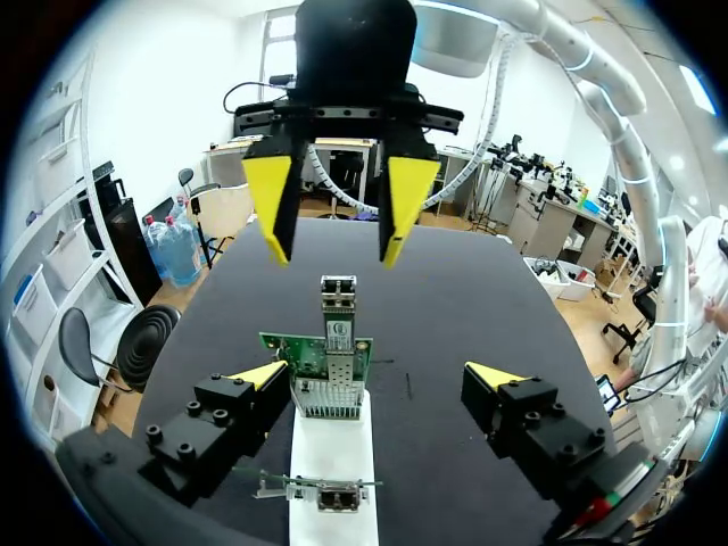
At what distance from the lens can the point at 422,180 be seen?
107 mm

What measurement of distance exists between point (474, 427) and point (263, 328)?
0.301 metres

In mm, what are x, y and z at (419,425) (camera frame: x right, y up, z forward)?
(48, -161, 223)

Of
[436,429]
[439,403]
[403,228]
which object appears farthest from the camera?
[439,403]

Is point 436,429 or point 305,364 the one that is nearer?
point 305,364

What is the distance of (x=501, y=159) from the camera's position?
175.1cm

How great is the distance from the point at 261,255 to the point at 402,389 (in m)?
0.353

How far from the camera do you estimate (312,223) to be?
53.6 cm

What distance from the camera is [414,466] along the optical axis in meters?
0.185

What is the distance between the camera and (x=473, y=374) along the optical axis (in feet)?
0.312

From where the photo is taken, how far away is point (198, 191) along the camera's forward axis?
1.709 meters

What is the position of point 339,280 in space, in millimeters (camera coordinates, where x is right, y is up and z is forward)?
(-18, -1, 121)

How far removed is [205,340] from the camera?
10.45 inches

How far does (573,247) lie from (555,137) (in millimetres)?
1601

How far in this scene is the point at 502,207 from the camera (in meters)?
2.048

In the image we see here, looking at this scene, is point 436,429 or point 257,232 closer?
point 436,429

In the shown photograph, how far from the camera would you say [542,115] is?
1868mm

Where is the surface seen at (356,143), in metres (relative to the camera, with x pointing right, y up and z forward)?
(-0.166, 1.197, 1.893)

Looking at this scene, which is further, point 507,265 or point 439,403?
point 507,265

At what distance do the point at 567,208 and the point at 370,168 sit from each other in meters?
1.779

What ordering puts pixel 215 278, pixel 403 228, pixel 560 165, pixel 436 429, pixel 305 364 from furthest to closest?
pixel 560 165 > pixel 215 278 > pixel 436 429 > pixel 305 364 > pixel 403 228

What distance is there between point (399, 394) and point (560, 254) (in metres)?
2.297

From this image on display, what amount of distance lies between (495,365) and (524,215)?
1.808 meters
